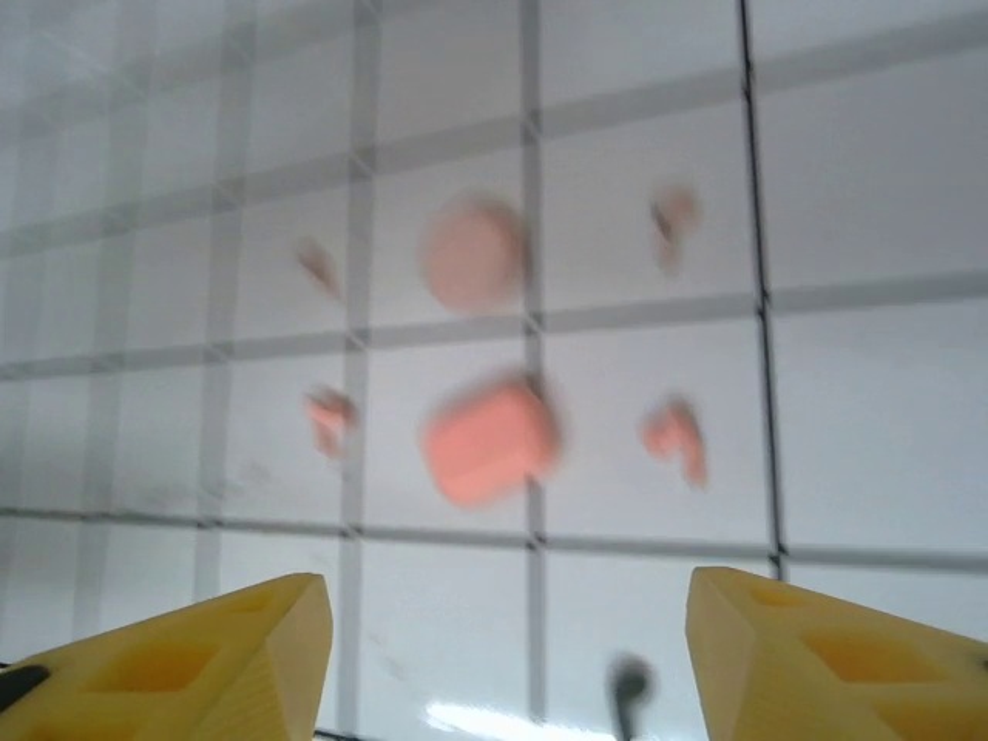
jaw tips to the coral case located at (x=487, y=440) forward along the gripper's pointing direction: 16.0 cm
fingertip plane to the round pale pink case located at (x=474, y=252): 21.1 cm
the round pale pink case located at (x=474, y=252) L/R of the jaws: left
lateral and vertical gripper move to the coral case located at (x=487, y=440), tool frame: 0.6 cm left, 7.3 cm down
